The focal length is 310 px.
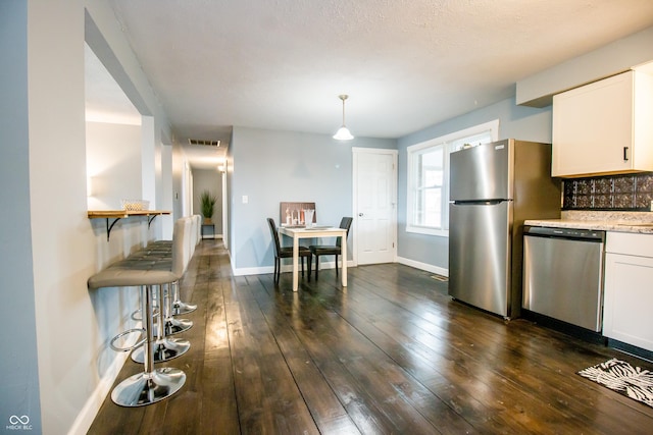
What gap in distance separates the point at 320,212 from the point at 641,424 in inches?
169

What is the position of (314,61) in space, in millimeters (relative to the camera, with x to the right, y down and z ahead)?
(-101, -1350, 2697)

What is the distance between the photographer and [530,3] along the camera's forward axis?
6.31 ft

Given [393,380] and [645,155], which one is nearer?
[393,380]

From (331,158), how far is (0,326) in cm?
470

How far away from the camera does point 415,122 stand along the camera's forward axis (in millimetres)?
4688

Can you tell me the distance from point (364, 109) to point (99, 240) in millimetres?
3253

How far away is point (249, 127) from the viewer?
489cm

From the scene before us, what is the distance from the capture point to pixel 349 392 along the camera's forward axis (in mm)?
1779

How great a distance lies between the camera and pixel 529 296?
9.45 feet

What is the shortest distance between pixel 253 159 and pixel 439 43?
3.25 m

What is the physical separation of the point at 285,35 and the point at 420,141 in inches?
135

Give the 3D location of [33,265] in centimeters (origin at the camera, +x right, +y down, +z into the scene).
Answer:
(-104, 17, 110)

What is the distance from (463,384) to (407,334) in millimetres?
738

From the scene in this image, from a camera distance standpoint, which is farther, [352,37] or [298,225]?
[298,225]

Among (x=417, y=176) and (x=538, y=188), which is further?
(x=417, y=176)

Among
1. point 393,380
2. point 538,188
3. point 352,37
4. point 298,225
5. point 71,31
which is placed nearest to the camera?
point 71,31

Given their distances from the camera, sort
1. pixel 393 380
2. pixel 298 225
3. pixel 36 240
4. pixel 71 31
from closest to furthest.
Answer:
1. pixel 36 240
2. pixel 71 31
3. pixel 393 380
4. pixel 298 225

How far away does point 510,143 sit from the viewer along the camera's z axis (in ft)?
9.34

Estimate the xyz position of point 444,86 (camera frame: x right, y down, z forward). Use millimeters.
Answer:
(1236, -1380, 3271)

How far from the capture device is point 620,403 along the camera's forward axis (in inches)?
66.0

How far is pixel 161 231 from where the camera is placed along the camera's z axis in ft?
12.4

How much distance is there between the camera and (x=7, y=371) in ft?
3.51
